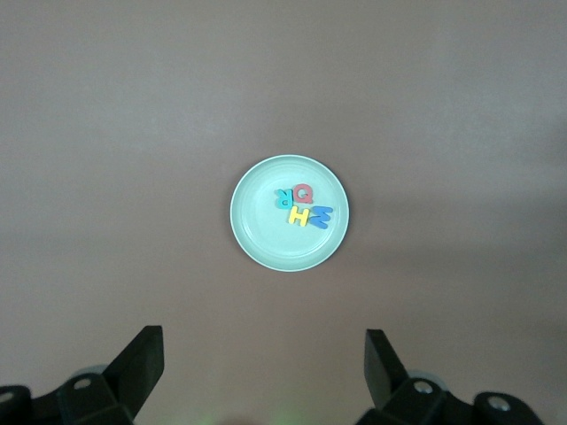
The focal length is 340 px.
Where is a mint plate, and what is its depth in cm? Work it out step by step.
Pixel: (262, 235)
Opposite edges: (229, 213), (349, 213)
Apparent span = 349 − 229 = 120 px
Real span ≈ 20.1 cm
Depth = focal length × real span ÷ apparent span = 340 × 20.1 ÷ 120 = 57.0 cm
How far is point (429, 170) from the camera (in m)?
0.586
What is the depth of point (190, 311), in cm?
63.9
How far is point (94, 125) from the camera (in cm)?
58.1
